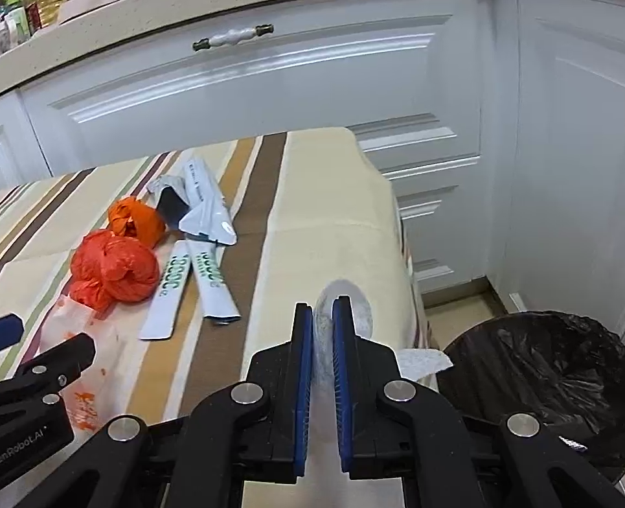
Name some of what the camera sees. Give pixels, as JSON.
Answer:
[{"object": "half-hidden white wrapper", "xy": [355, 303]}]

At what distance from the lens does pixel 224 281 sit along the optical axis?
0.810 ft

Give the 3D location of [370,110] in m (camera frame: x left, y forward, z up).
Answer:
(-0.092, 0.601, 0.228)

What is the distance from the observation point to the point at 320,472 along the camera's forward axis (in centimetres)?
14.5

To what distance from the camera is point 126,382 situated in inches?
7.71

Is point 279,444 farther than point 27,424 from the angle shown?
No

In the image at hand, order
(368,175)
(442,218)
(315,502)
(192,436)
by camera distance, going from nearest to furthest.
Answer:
(192,436) < (315,502) < (368,175) < (442,218)

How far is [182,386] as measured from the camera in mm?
191

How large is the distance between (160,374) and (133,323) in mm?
52

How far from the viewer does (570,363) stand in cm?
43.5

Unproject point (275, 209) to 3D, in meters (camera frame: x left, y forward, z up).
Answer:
(0.029, 0.316, 0.035)

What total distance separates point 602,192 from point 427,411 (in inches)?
18.87

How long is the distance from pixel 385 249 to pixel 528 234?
0.494 m

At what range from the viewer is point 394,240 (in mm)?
276

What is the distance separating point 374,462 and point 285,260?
0.656 feet

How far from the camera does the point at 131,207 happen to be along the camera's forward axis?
0.914 ft

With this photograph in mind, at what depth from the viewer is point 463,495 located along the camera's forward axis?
5.1cm

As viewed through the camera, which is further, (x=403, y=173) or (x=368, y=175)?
(x=403, y=173)
